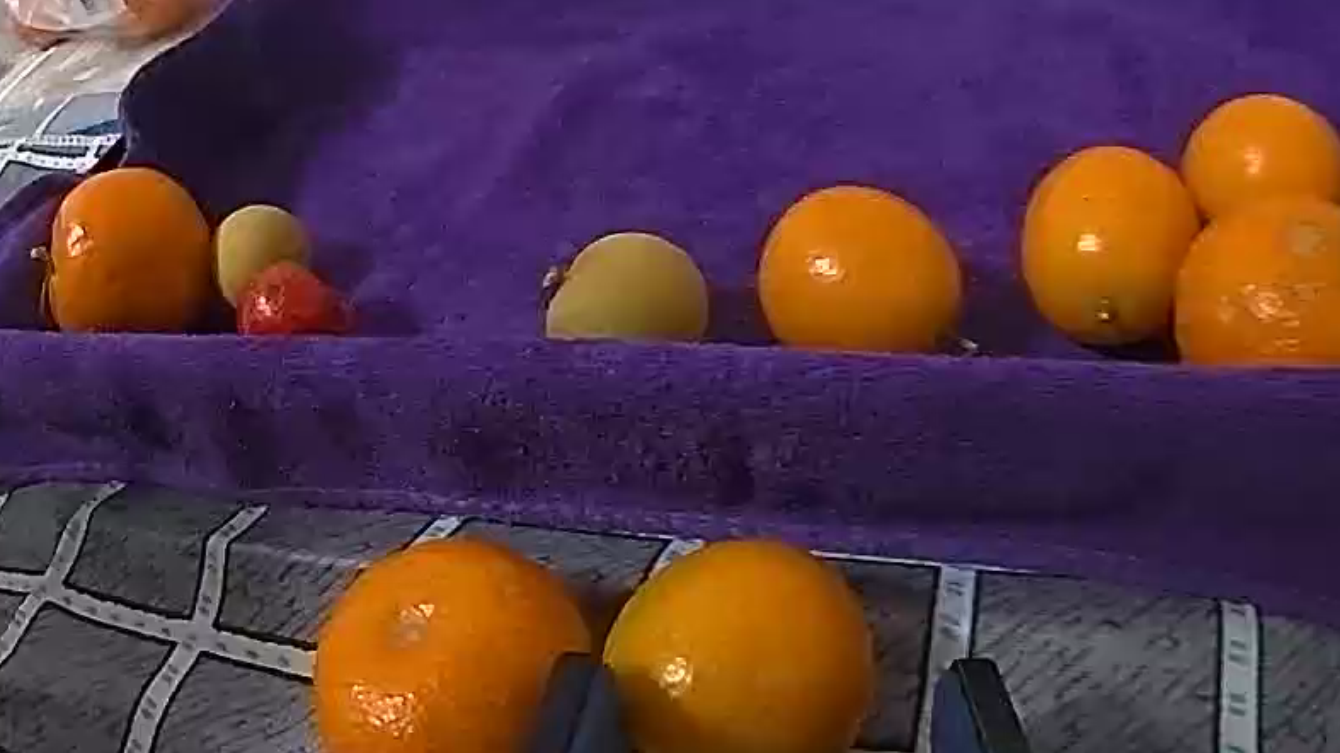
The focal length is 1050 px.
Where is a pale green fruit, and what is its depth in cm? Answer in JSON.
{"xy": [625, 290], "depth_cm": 17.1}
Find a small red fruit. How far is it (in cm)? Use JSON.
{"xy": [290, 302], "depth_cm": 18.9}
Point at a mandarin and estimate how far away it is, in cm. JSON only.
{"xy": [128, 251], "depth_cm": 19.1}
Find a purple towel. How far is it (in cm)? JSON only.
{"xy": [838, 60], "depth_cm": 25.7}
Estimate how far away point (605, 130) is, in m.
0.248
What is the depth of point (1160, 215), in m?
0.162
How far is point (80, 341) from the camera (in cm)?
17.0
